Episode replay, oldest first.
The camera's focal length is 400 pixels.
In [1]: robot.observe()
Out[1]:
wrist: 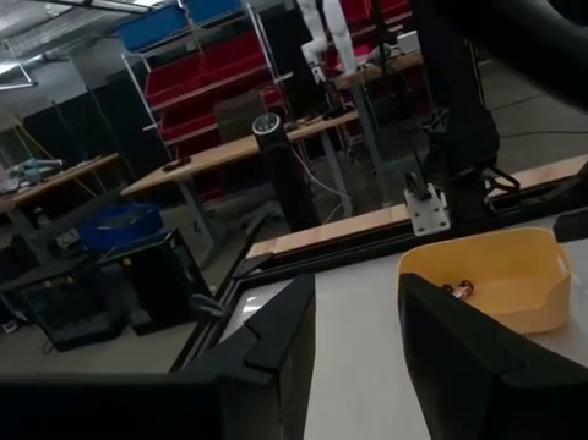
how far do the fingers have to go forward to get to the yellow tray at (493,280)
about 288 mm

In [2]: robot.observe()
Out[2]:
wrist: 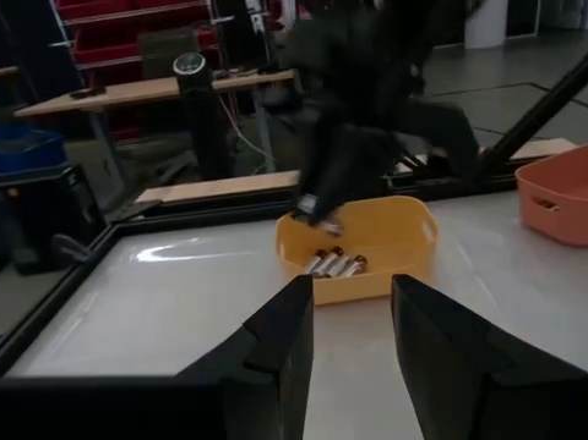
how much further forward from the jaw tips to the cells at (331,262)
about 283 mm

